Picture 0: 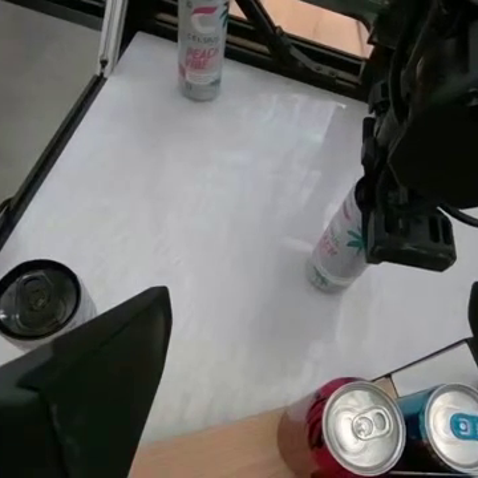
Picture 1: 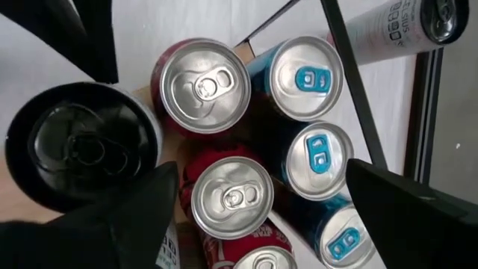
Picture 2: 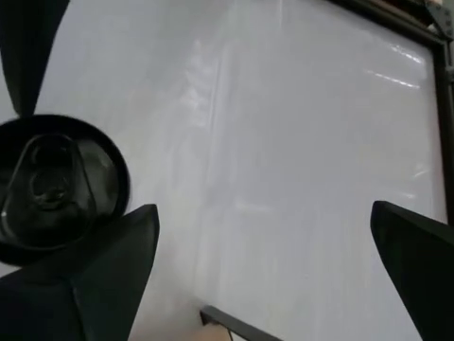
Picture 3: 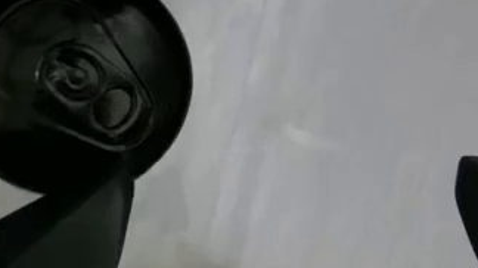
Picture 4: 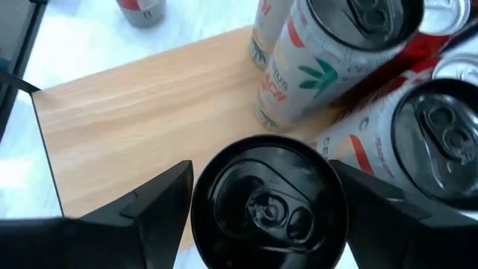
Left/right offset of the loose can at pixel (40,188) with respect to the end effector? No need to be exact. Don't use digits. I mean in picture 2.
left seven centimetres

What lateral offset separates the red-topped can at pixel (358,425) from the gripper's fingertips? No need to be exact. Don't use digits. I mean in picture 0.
right four centimetres

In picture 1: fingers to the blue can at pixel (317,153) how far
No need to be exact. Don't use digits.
six centimetres

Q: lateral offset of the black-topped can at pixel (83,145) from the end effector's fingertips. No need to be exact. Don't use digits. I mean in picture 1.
left seven centimetres

